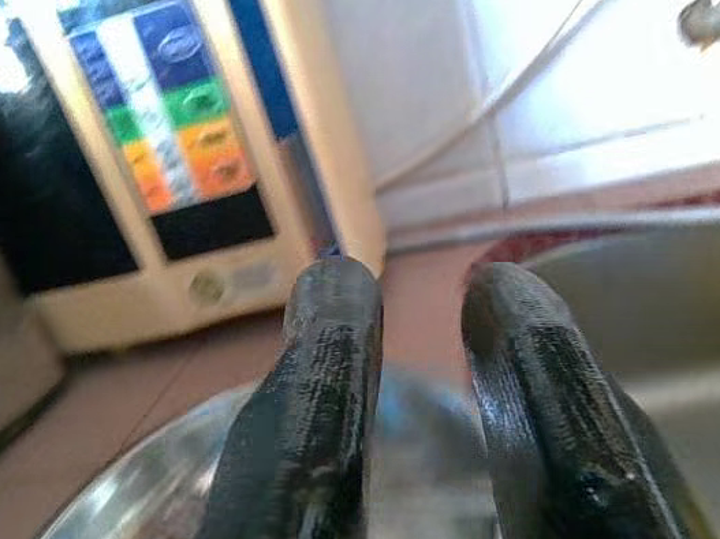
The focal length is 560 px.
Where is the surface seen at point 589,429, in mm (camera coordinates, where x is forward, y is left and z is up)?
(59, -25, -18)

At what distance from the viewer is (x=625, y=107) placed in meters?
0.43

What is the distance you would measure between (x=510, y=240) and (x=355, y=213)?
134mm

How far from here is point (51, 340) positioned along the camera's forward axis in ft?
1.16

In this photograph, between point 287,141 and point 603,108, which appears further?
point 603,108

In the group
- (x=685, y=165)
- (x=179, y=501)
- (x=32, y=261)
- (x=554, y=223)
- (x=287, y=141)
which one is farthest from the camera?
(x=685, y=165)

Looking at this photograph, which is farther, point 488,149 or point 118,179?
point 488,149

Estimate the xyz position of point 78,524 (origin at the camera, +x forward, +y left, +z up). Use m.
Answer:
(0.201, 0.100, -0.091)

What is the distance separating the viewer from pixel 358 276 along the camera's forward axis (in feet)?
0.32

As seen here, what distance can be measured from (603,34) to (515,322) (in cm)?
41.7

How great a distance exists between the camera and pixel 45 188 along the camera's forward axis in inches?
12.60

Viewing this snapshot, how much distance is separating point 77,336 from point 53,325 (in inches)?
0.61

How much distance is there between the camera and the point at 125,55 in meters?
0.29

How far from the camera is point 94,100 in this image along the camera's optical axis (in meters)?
0.30

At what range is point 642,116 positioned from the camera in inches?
16.80

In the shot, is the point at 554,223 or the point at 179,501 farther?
the point at 554,223

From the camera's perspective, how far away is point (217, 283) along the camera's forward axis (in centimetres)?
33.3

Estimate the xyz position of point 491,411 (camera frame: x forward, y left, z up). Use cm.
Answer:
(7.9, -1.9, -2.1)

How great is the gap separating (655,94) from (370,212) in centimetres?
25.4

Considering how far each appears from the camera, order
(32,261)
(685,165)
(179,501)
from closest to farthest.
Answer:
(179,501) < (32,261) < (685,165)

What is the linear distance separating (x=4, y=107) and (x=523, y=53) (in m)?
0.35

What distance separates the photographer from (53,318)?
355 millimetres

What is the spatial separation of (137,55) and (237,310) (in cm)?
15.2
